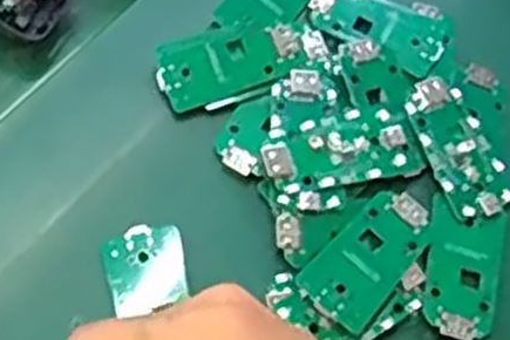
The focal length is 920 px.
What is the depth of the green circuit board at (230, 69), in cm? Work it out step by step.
Endpoints: (155, 82), (301, 47)
Actual size ~ 6.8 cm
Size in pixels = sqrt((301 - 155)**2 + (82 - 47)**2) = 150 px
Distance from the camera = focal length * actual size / size in pixels = 920 * 6.8 / 150 = 41.7 cm
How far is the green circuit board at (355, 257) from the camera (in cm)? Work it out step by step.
Endpoints: (413, 198), (322, 312)
Actual size ~ 6.1 cm
Size in pixels = sqrt((413 - 322)**2 + (312 - 198)**2) = 146 px
Distance from the camera = focal length * actual size / size in pixels = 920 * 6.1 / 146 = 38.4 cm
